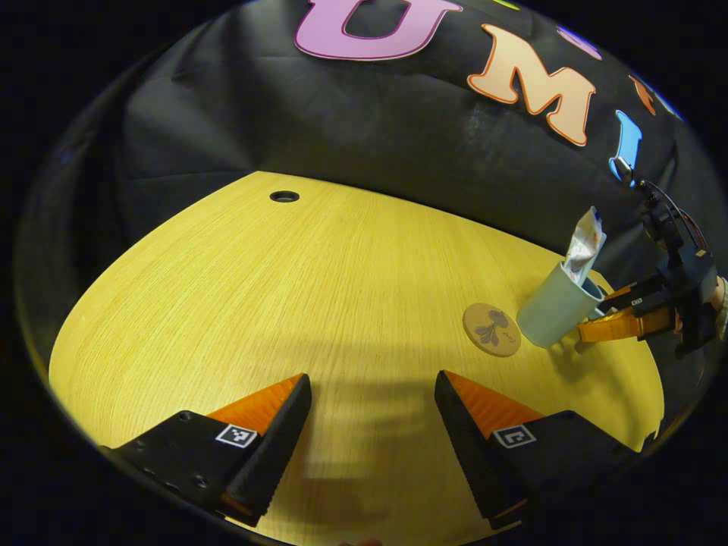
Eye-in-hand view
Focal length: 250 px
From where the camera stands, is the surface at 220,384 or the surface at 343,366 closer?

the surface at 220,384

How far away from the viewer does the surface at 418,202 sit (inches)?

20.8 in

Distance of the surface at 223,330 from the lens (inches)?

7.2 in

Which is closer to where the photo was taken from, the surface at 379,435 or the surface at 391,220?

the surface at 379,435

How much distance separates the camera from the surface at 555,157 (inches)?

14.4 in

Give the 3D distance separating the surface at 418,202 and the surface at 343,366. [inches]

18.1 in

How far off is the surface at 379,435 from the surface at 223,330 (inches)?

6.4 in

